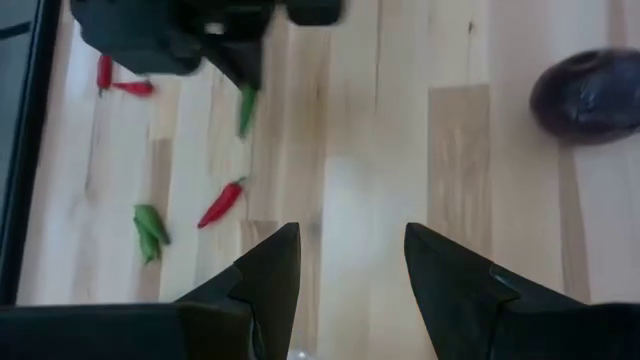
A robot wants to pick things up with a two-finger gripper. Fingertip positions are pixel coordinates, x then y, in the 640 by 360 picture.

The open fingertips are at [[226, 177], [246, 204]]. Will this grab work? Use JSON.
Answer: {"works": true}

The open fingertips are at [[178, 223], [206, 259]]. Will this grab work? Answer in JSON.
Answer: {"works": false, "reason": "misses"}

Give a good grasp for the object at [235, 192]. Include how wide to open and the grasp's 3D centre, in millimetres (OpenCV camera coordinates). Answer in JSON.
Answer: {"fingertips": [[211, 195], [232, 219]], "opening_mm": 35, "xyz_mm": [-99, 23, 316]}

